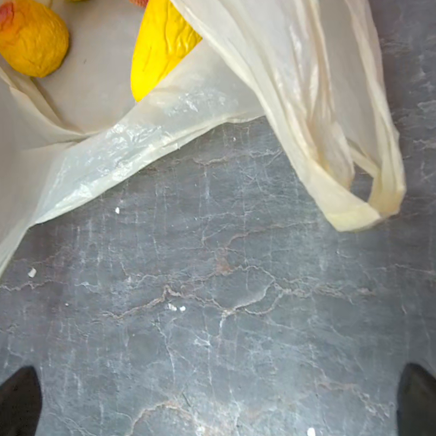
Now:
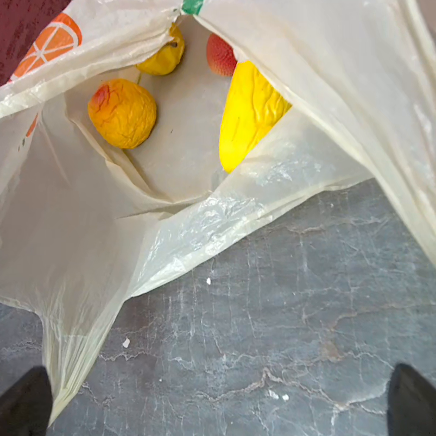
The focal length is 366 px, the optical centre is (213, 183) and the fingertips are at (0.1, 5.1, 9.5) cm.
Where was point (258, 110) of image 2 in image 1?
[170, 41]
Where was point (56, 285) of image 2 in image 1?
out of view
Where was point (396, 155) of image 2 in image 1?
[272, 72]
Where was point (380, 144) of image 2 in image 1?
[261, 62]
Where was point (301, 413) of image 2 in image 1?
[195, 320]
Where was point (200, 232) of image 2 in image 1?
[107, 158]
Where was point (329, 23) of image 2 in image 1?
out of view
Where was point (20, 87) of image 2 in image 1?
out of view
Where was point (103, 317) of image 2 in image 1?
[5, 244]
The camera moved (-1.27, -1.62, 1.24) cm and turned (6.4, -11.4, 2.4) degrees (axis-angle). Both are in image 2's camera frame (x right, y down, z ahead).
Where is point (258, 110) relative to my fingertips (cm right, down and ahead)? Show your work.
Same point in image 1: (170, 41)
Lens distortion: small, but non-square pixels can throw off triangulation
Estimated depth ≈ 26.4 cm
Right of the camera ≈ 3.3 cm
Down from the camera ≈ -4.9 cm
From the fingertips = (right, down, depth) - fingertips = (3.3, -4.9, 26.4) - (0.1, 5.1, 9.5) = (3.2, -10.0, 16.9) cm
If I closed now, would that point be between the fingertips? no
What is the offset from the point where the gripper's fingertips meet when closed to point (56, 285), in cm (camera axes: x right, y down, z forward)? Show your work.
Same point in image 1: out of view, so can't triangulate
Estimated depth ≈ 31.9 cm
Right of the camera ≈ -13.7 cm
Down from the camera ≈ 8.4 cm
From the fingertips = (right, down, depth) - fingertips = (-13.7, 8.4, 31.9) - (0.1, 5.1, 9.5) = (-13.8, 3.3, 22.4) cm
If I closed now, would that point be between the fingertips? no
